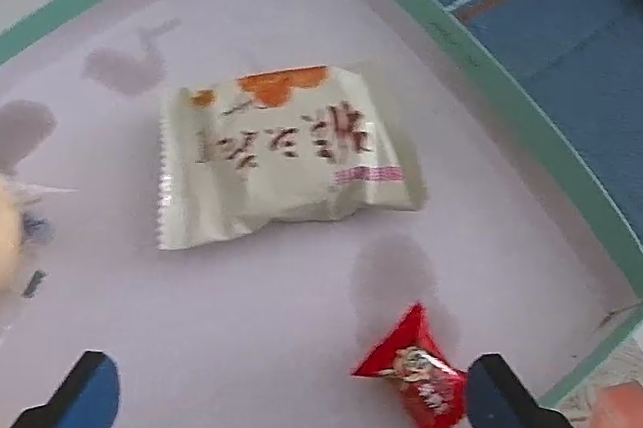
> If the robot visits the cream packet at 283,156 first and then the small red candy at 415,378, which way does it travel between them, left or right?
right
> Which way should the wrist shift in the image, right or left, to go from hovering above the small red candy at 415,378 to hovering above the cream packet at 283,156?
left
